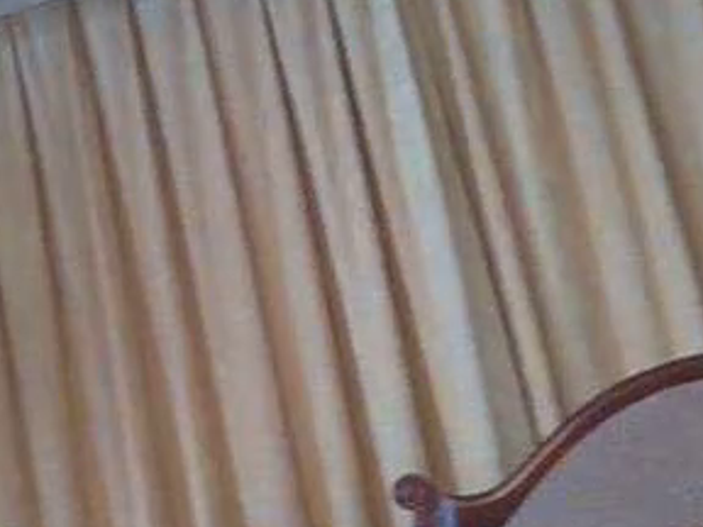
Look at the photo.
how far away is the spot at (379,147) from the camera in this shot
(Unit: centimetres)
232.3 cm

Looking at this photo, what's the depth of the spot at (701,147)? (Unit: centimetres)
227.7 cm

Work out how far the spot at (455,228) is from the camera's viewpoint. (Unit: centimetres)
226.4 cm

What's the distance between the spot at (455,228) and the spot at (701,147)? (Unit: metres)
0.562 m

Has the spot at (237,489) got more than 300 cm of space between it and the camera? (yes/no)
no

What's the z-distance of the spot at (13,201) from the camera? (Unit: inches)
97.2 in

